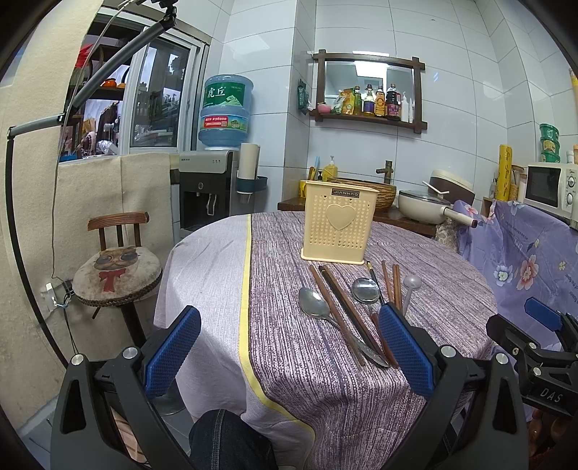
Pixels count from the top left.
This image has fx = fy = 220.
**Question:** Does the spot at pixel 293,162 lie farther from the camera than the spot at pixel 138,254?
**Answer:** yes

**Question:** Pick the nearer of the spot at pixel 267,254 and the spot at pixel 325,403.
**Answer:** the spot at pixel 325,403

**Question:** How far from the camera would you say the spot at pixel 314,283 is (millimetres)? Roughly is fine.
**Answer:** 356 millimeters

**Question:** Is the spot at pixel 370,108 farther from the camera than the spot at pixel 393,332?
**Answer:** yes

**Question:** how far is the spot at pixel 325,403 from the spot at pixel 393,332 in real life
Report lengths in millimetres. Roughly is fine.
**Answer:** 142 millimeters

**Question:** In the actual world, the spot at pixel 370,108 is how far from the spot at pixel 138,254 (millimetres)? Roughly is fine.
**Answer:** 1399 millimeters

